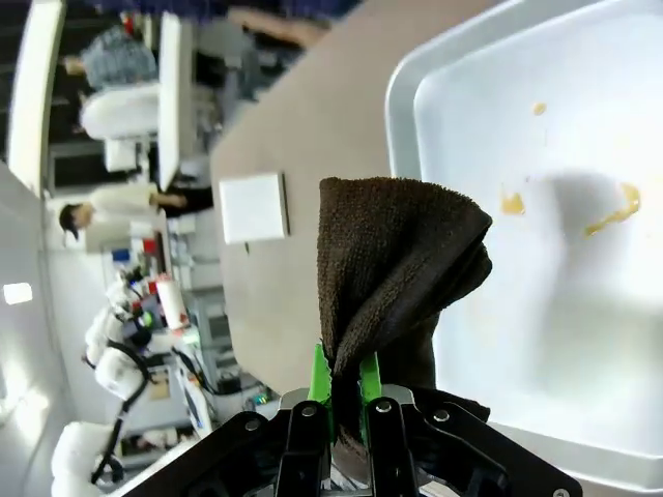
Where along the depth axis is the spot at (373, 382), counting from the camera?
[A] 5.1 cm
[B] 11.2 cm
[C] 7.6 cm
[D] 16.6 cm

B

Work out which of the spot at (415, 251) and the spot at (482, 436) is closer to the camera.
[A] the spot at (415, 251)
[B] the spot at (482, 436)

B

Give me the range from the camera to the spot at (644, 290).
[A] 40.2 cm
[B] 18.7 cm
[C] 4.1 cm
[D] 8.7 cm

B

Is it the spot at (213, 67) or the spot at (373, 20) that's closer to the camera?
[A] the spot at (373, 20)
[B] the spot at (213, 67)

A

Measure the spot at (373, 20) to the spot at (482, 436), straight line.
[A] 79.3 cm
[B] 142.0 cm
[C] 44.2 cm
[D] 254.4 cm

C

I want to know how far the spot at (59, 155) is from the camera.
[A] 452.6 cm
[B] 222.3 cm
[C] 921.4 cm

A

